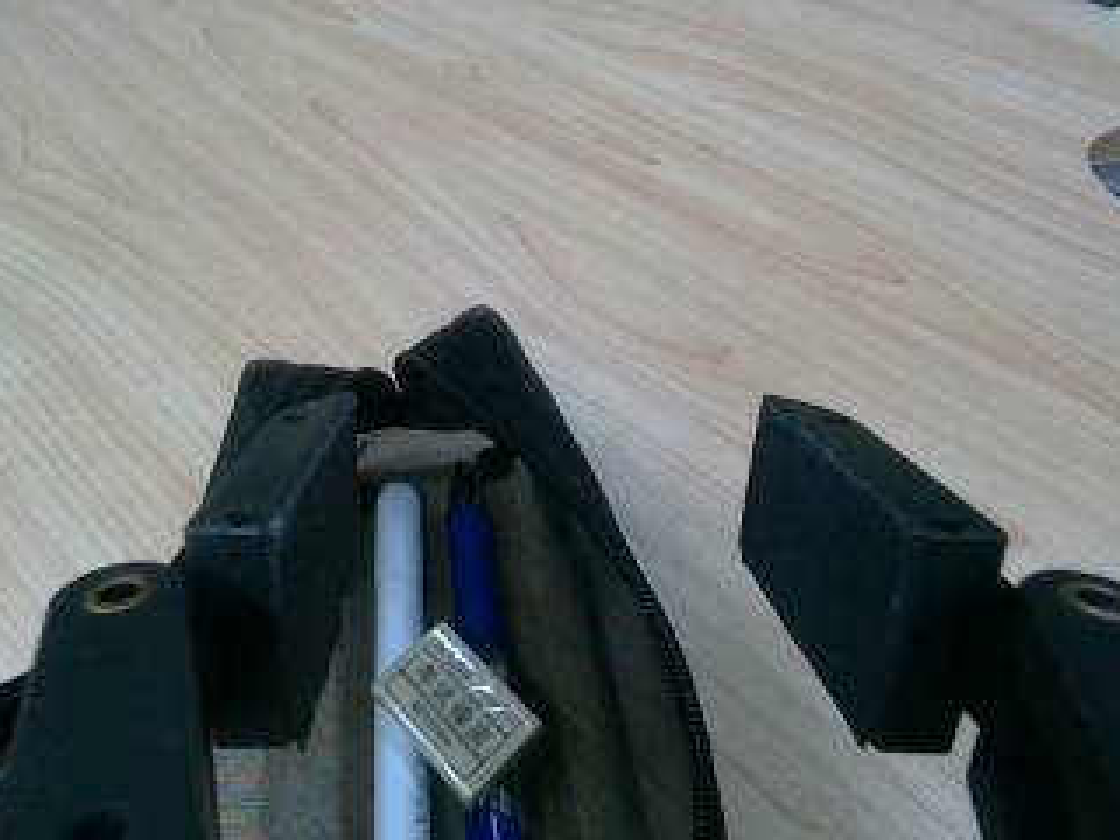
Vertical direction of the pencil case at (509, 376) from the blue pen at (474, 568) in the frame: up
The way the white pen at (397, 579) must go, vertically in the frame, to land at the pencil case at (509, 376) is up.
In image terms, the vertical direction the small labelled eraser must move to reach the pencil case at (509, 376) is up.
